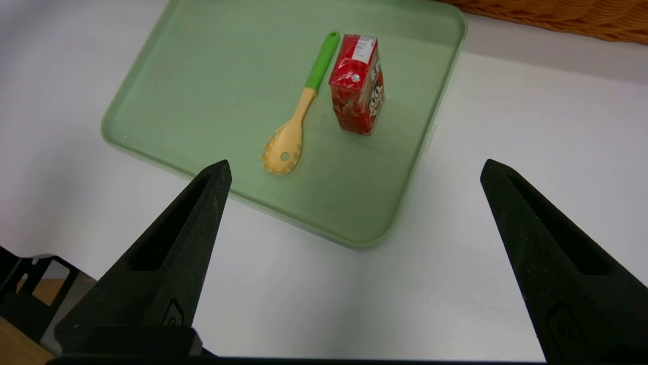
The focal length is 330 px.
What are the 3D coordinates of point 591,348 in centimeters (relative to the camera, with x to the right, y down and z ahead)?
(5.3, 3.3, 6.5)

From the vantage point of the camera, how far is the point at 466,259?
0.279 meters

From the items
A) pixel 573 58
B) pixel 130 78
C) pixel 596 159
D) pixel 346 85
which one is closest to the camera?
pixel 346 85

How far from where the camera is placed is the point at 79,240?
38.3 centimetres

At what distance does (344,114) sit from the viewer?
291 mm

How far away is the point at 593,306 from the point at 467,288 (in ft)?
0.745

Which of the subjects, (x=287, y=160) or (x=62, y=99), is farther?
(x=62, y=99)

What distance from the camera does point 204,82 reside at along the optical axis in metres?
0.400

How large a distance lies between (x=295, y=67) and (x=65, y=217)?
0.334 meters

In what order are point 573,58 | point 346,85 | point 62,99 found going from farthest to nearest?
point 62,99
point 573,58
point 346,85

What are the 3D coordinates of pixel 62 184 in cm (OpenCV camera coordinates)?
(-33.5, 0.0, 41.2)

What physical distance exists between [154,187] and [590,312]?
401mm

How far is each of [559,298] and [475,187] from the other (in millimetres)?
234

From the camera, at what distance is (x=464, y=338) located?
0.264 metres

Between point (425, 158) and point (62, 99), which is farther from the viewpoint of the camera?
point (62, 99)

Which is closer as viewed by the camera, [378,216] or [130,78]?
[378,216]

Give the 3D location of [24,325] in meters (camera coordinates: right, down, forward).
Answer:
(-0.454, 0.212, 0.491)

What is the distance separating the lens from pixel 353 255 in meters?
0.303

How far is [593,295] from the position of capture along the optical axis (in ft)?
0.217

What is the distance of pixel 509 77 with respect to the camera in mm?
314

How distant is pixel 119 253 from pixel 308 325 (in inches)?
9.10

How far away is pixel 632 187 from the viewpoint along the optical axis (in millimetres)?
265

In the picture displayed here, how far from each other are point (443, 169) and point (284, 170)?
0.505 ft
